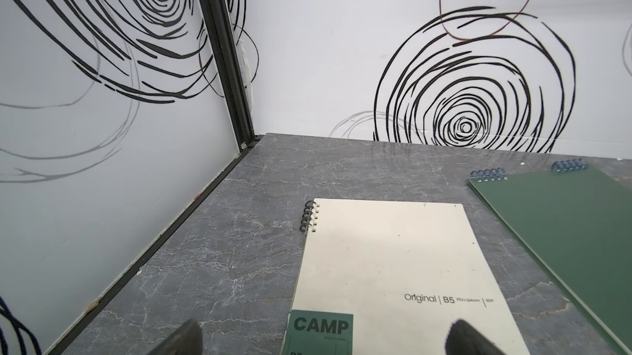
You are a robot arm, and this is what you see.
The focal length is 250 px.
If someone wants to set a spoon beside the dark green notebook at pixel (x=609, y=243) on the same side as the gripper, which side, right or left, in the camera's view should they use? Left.
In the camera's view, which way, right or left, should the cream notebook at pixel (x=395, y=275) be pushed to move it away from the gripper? Right.
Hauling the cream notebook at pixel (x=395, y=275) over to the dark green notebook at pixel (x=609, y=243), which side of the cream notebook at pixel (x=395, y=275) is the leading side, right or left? Right.
